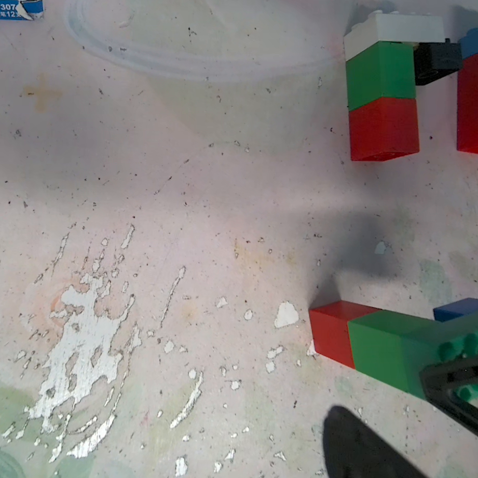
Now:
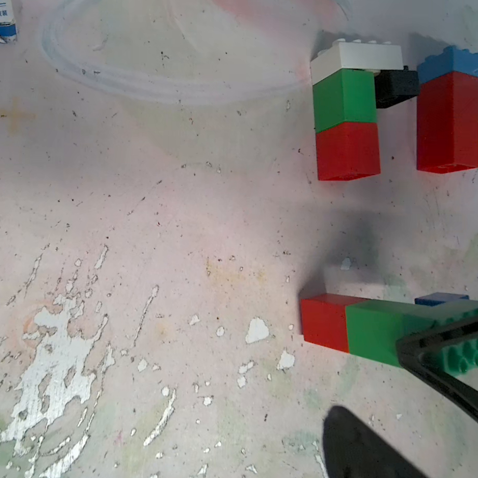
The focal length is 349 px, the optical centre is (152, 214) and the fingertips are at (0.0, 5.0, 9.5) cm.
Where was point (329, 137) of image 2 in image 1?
[363, 115]
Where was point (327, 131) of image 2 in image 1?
[361, 108]
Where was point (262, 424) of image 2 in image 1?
[292, 410]
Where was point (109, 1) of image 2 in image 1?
out of view
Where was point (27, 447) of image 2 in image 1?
[54, 425]
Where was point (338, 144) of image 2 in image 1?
[373, 122]
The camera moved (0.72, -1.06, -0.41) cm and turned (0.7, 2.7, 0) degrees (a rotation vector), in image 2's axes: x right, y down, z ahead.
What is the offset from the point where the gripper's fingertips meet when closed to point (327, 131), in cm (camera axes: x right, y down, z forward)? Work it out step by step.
Same point in image 1: (361, 108)
Lens distortion: small, but non-square pixels can throw off triangulation
Estimated depth ≈ 28.5 cm
Right of the camera ≈ 14.3 cm
Down from the camera ≈ -6.4 cm
Offset = (right, down, depth) - fingertips = (14.3, -6.4, 28.5) - (0.0, 5.0, 9.5) = (14.3, -11.4, 19.0) cm
Between the fingers? no
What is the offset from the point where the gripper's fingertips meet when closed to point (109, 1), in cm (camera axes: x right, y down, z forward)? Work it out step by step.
Same point in image 1: out of view, so can't triangulate
Estimated depth ≈ 25.3 cm
Right of the camera ≈ -3.1 cm
Down from the camera ≈ -14.4 cm
Offset = (right, down, depth) - fingertips = (-3.1, -14.4, 25.3) - (0.0, 5.0, 9.5) = (-3.1, -19.4, 15.8) cm
Between the fingers? no
